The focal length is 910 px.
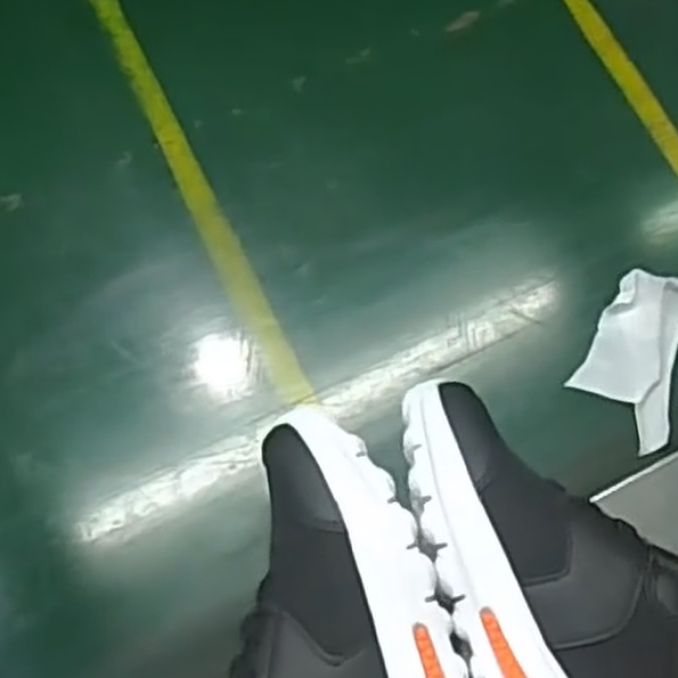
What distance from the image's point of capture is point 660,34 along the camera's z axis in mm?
772

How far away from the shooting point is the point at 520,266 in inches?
26.90

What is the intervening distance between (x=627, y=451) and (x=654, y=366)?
0.066 meters

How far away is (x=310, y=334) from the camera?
671 mm

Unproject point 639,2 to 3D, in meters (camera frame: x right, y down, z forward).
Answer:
(0.263, -0.290, 0.778)

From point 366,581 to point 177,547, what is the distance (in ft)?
1.070

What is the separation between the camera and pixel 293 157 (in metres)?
0.727

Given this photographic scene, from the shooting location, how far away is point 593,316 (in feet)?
2.160

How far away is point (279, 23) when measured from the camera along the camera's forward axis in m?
0.779

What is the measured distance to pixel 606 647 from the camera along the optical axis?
333mm

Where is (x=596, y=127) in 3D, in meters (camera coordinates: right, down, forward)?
(0.207, -0.168, 0.713)

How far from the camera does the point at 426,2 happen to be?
2.533 ft

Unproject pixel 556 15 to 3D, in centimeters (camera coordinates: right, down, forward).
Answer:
(18.4, -26.8, 75.4)

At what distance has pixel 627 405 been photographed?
0.628m
